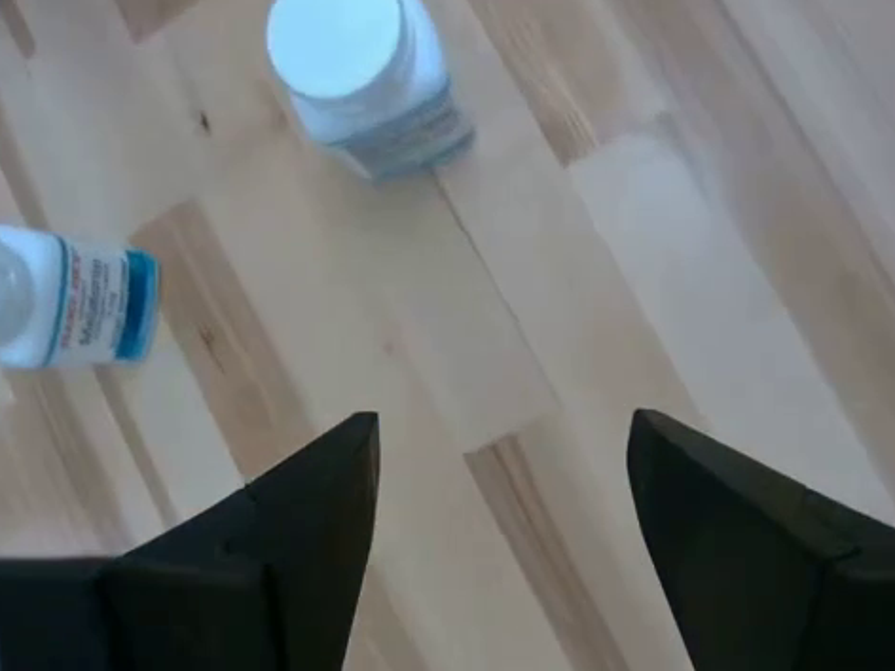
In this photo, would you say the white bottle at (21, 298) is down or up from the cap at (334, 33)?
down
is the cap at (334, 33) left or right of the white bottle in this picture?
right
